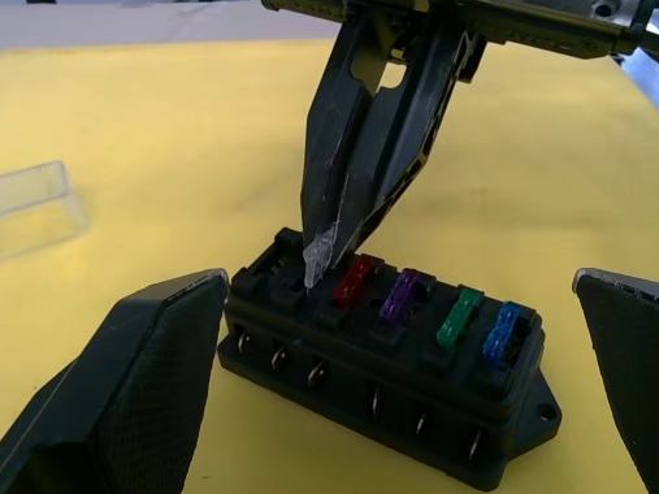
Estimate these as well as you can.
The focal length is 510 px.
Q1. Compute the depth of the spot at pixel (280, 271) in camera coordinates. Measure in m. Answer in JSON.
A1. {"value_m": 0.16}

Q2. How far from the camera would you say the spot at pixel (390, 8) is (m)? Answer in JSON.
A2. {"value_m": 0.14}

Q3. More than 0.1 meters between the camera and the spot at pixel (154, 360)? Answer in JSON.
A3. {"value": false}

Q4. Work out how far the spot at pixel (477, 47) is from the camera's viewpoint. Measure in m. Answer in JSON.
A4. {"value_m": 0.16}

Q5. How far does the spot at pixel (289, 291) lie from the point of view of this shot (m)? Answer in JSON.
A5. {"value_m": 0.15}

